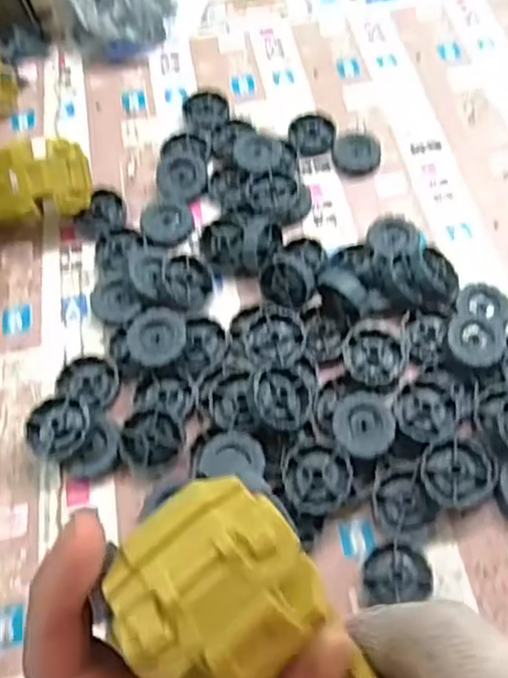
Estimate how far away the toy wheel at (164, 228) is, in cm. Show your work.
Endpoints: (140, 225), (194, 225)
True size ~ 4.0 cm
Size in pixels = 194 - 140 = 54 px
Focal length ~ 670 px
Depth = focal length * true size / size in pixels = 670 * 4.0 / 54 = 49.6 cm
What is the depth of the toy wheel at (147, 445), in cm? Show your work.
Endpoints: (151, 408), (151, 473)
True size ~ 3.9 cm
Size in pixels = 473 - 408 = 65 px
Depth = focal length * true size / size in pixels = 670 * 3.9 / 65 = 40.2 cm
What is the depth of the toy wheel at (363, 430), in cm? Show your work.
Endpoints: (363, 391), (363, 460)
True size ~ 4.2 cm
Size in pixels = 460 - 391 = 69 px
Depth = focal length * true size / size in pixels = 670 * 4.2 / 69 = 40.8 cm
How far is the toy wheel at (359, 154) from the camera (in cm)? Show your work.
Endpoints: (331, 154), (381, 154)
True size ~ 4.0 cm
Size in pixels = 381 - 331 = 50 px
Depth = focal length * true size / size in pixels = 670 * 4.0 / 50 = 53.6 cm
